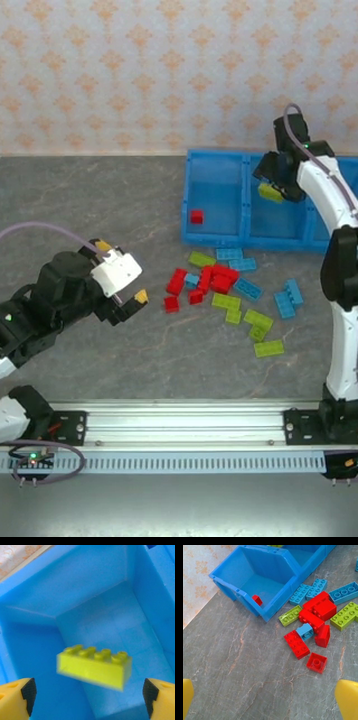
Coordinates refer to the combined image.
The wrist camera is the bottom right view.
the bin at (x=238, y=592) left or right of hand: Left
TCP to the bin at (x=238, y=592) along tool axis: 28.7 cm
